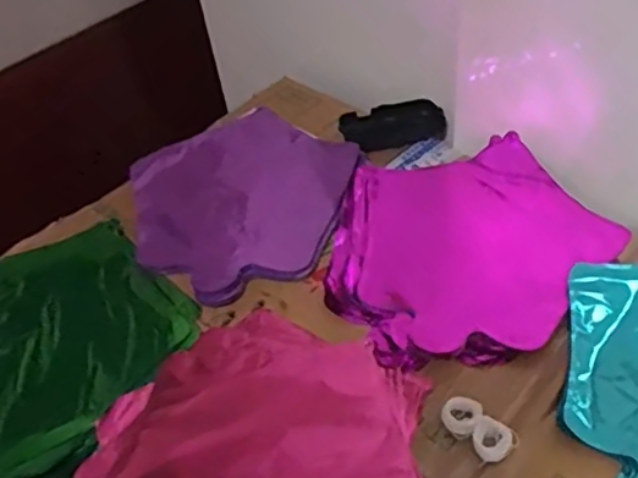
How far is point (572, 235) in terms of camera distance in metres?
0.612

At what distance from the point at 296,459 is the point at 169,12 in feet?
2.582

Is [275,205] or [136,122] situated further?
[136,122]

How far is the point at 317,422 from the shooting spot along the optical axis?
514mm

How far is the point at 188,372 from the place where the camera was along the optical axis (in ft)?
1.809

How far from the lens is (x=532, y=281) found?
57.4cm

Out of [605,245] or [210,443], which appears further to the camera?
[605,245]

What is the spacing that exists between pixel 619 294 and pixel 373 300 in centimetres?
20.2

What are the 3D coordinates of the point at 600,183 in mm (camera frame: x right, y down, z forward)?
(270, -53, 656)

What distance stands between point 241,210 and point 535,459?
1.171 feet

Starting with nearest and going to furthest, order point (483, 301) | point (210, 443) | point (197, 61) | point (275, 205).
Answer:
point (210, 443) < point (483, 301) < point (275, 205) < point (197, 61)

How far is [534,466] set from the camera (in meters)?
0.480

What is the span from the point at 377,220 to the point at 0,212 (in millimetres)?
752

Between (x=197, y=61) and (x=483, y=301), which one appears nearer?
(x=483, y=301)

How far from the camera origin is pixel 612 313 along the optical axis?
0.544 metres

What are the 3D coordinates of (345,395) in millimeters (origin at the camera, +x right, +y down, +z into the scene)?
(20, 119, 527)

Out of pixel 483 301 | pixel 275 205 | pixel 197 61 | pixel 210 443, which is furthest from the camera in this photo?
pixel 197 61

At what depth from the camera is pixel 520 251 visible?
23.77 inches

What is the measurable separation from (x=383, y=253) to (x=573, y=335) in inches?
6.99

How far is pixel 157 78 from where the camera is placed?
1.106 metres

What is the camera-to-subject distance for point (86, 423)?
53.3 cm

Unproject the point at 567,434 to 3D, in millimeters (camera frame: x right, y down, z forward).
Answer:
(180, 142, 490)

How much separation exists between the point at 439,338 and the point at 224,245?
216 mm
